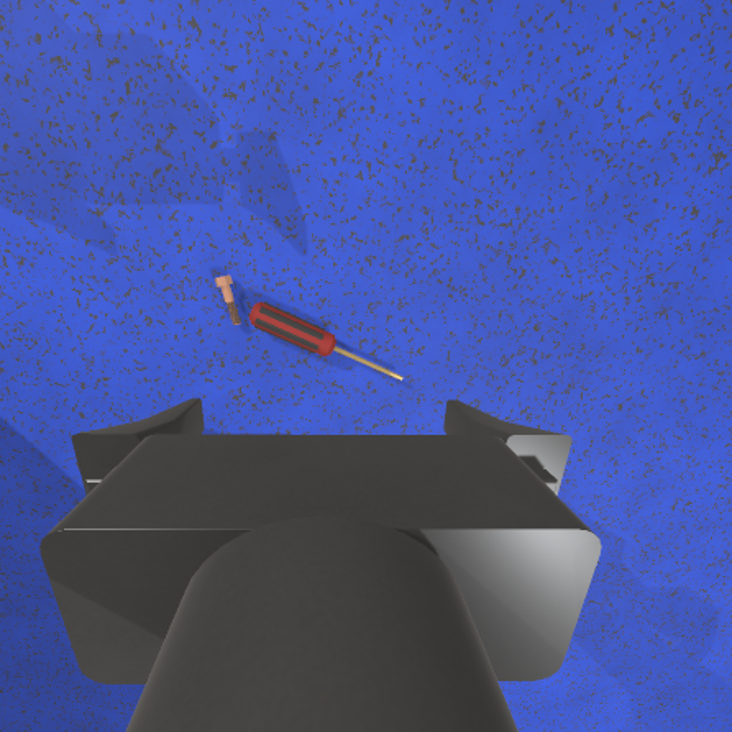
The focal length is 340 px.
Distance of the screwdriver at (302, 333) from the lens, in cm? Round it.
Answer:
21 cm
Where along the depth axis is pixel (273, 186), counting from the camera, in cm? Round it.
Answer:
20 cm
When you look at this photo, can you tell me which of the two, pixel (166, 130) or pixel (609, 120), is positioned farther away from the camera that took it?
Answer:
Pixel (609, 120)
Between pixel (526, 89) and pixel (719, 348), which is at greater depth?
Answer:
Pixel (719, 348)
